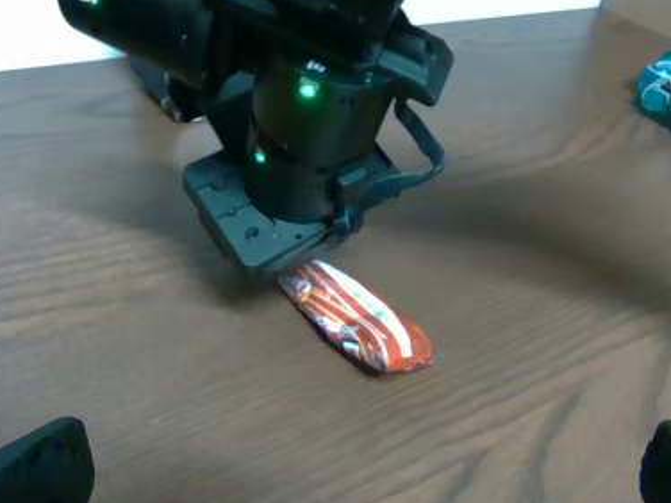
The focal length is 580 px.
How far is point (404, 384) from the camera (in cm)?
33.0
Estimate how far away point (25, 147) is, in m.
0.452
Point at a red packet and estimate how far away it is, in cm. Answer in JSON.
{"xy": [377, 336], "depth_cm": 32.3}
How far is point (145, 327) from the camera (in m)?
0.335
